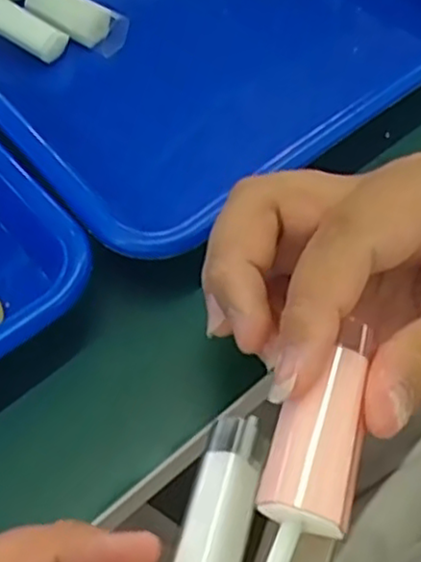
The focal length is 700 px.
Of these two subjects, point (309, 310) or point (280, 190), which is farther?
point (280, 190)

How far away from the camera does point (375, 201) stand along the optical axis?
20.6 cm

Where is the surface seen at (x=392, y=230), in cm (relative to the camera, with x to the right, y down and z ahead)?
(5.2, -1.5, 20.0)

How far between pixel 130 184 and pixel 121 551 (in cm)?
17.7

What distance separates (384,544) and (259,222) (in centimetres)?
29.1

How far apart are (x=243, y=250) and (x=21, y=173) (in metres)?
0.131

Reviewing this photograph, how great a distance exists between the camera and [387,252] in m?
0.200

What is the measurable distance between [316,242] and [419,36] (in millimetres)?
228

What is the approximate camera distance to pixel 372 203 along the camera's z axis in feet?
0.675

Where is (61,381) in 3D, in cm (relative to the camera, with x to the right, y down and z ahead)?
(-6.0, 4.0, 28.3)

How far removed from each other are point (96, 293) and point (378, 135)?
0.522ft

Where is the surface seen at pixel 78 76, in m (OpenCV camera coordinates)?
(-0.071, -0.110, 0.366)

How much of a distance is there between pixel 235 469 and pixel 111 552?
1.50 inches

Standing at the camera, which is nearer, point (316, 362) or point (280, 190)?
point (316, 362)

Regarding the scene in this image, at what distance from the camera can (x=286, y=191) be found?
0.222 metres

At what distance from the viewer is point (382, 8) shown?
39.1 cm

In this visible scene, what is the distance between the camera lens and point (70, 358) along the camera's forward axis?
28.6cm

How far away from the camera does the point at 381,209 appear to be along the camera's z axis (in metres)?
0.203

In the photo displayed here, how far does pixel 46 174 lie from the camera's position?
0.982 ft

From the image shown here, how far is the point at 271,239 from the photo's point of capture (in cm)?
21.6

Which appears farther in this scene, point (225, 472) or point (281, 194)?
point (281, 194)
